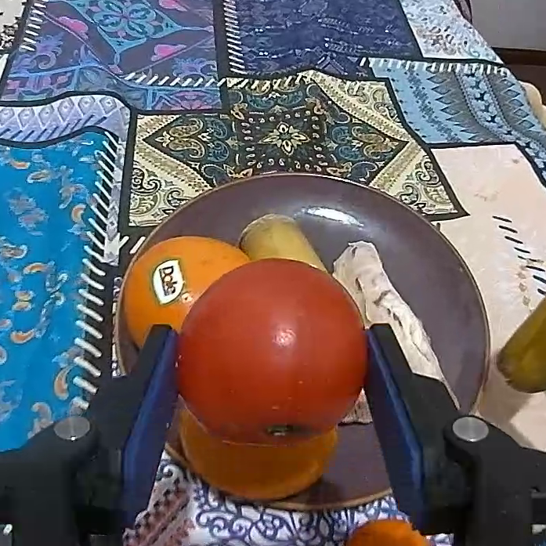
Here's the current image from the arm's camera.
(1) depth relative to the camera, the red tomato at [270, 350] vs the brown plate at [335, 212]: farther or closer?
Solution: closer
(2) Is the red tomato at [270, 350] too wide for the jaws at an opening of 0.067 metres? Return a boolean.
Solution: false
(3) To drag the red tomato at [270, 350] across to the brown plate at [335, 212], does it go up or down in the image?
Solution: up
